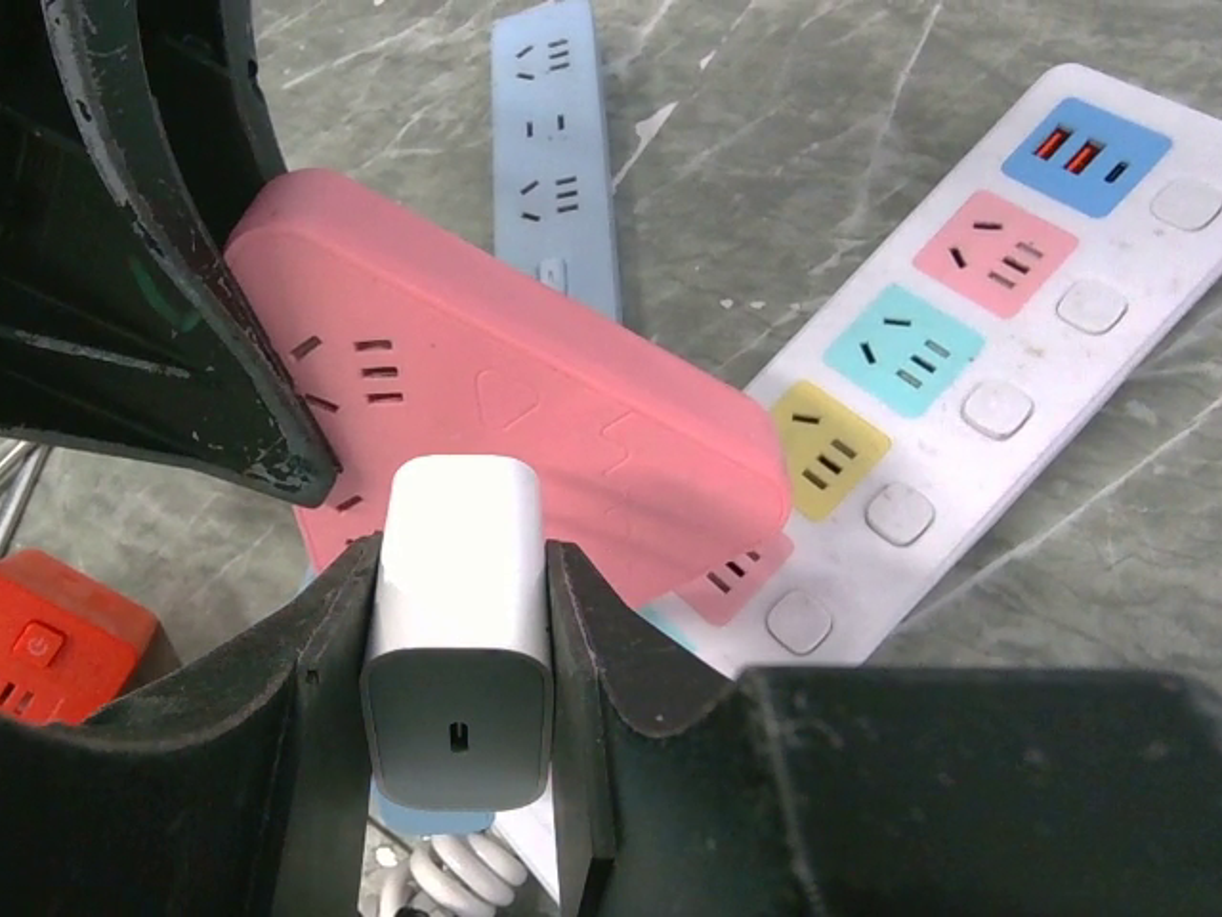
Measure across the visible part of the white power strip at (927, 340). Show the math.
Physical size ≈ 7.8 cm
Endpoints: (856, 273), (1052, 458)
Size in the image = √((1052 − 856)² + (458 − 273)²) = 270 px
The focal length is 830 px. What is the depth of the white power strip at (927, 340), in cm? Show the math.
Distance from the camera = focal length × physical size / size in the image = 830 × 7.8 / 270 = 24.0 cm
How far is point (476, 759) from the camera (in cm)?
12.1
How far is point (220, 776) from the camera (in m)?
0.064
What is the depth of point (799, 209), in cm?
31.0
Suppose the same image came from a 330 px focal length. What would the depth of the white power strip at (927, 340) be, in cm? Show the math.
Distance from the camera = focal length × physical size / size in the image = 330 × 7.8 / 270 = 9.5 cm
